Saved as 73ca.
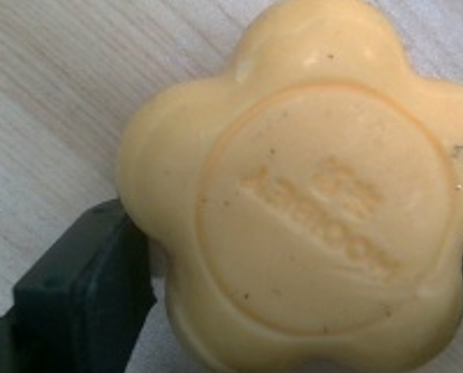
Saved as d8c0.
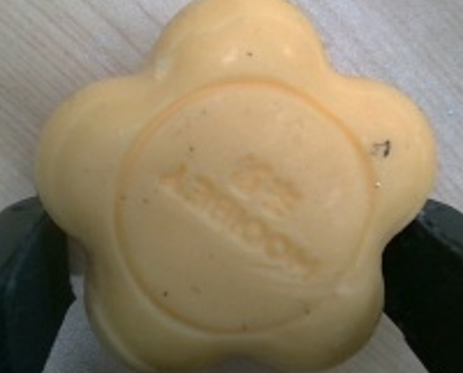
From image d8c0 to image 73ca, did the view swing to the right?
no

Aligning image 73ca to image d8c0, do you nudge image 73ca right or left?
left

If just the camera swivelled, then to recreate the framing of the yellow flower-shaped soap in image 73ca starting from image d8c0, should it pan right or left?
left

